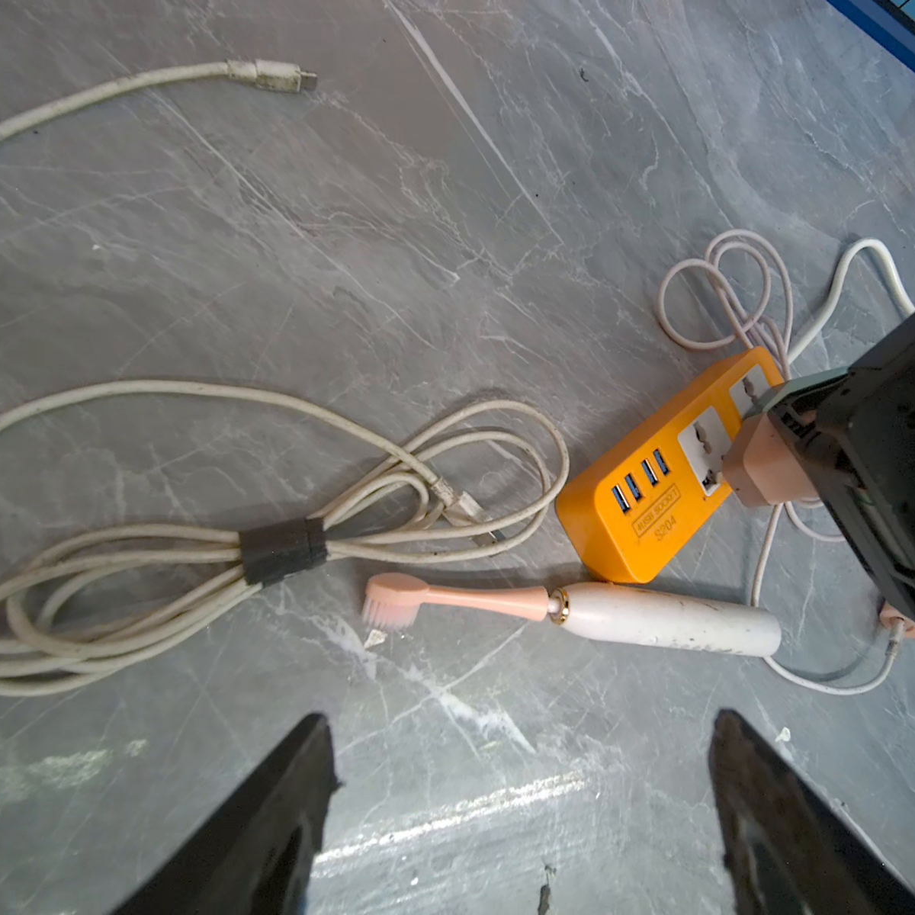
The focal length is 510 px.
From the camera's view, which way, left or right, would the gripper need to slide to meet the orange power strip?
right
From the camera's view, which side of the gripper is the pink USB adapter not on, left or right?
left
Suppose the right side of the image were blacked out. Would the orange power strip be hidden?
yes
